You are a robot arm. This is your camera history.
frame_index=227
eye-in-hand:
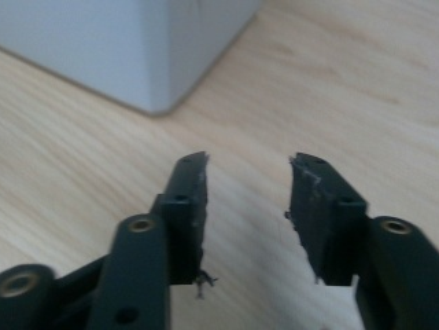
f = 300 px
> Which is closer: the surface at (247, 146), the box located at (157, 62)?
box located at (157, 62)
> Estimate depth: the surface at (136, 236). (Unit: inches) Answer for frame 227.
2.6
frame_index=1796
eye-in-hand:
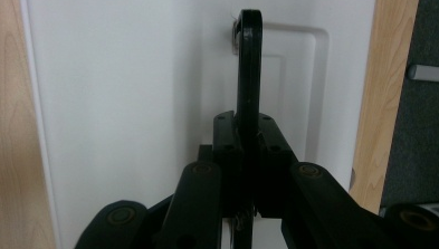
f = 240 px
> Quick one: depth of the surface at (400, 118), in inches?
46.3
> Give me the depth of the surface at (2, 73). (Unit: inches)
8.4
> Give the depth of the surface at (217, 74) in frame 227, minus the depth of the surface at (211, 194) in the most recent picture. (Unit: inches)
5.7
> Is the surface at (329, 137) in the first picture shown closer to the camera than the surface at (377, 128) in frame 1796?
Yes.
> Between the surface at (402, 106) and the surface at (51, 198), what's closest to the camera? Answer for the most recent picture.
surface at (51, 198)
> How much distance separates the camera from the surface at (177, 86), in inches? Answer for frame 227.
6.8
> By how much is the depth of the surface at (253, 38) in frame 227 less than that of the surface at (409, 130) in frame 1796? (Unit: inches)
38.3
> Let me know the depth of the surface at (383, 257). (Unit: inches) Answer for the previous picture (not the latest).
2.4
